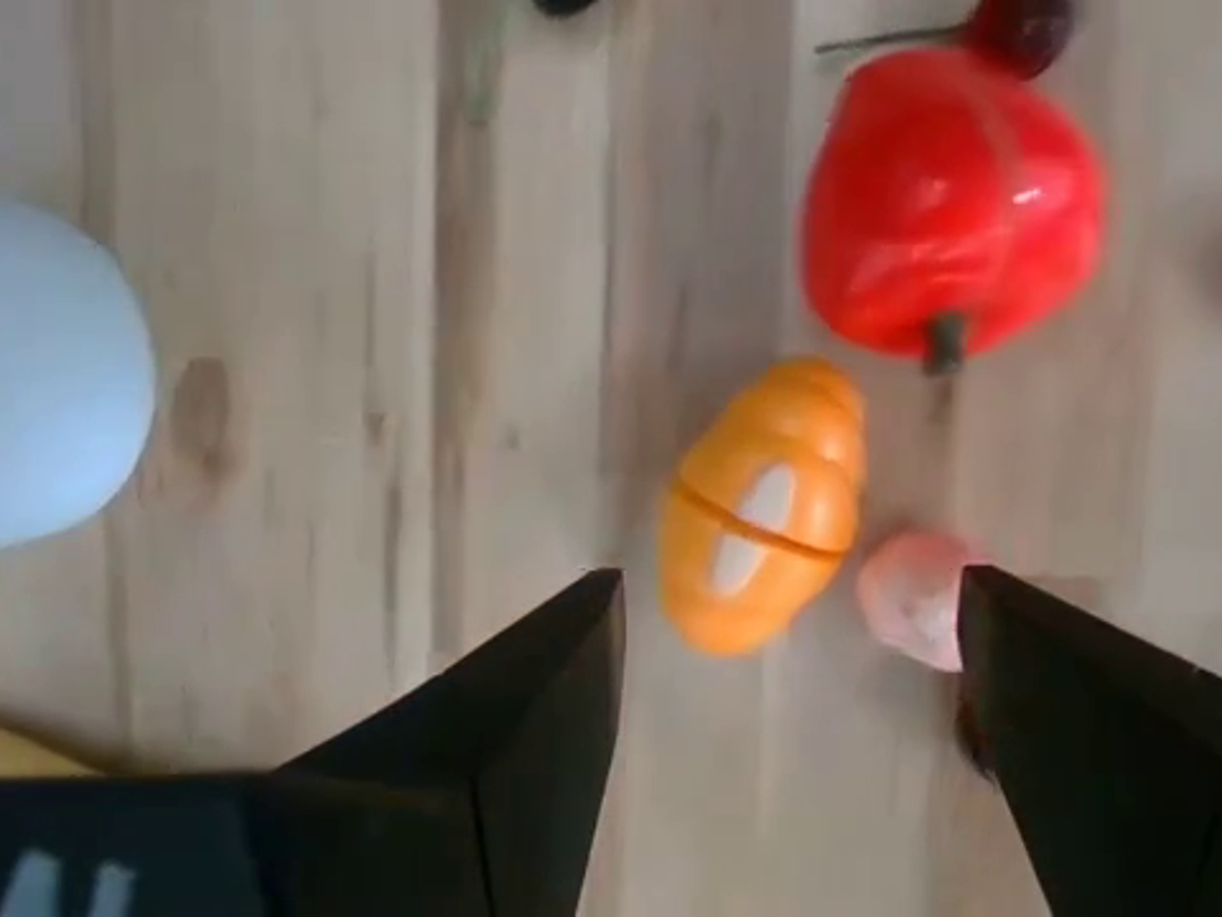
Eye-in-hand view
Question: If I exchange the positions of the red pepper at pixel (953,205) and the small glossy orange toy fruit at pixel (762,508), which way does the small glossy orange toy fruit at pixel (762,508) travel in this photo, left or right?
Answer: right

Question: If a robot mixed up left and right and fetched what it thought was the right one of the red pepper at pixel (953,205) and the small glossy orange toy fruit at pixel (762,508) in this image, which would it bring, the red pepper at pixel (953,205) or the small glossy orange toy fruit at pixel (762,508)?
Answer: the small glossy orange toy fruit

